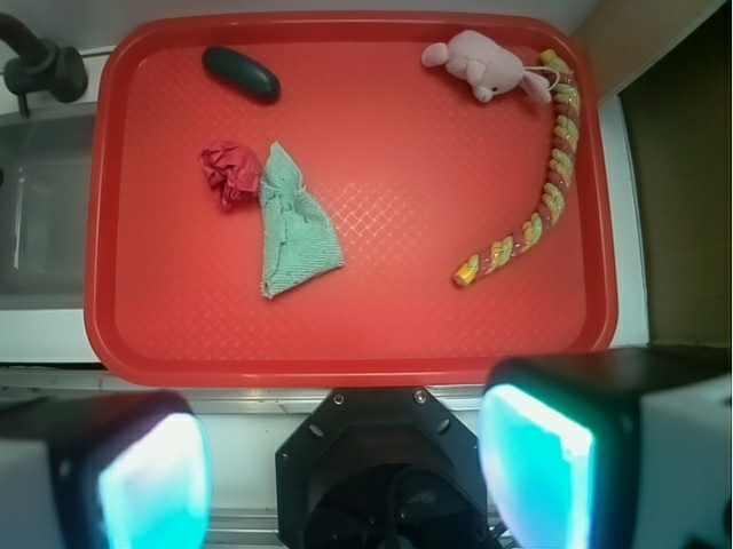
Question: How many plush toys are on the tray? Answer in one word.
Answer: One

Question: Where along the depth axis is the pickle at pixel (242, 74), counting from the camera? Tell me briefly.
Answer: Roughly 0.302 metres.

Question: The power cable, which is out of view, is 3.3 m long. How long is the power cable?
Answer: 3.3 m

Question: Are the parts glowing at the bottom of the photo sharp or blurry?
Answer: Blurry and overexposed

Question: depth of the spot at pixel (538, 206)
Answer in a sentence.
Answer: It's roughly 0.306 metres from the lens.

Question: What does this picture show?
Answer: A red tray seen from above holds a pale pink plush toy, a twisted rope-like item, a folded green cloth, a crumpled red item and a dark green oblong object.

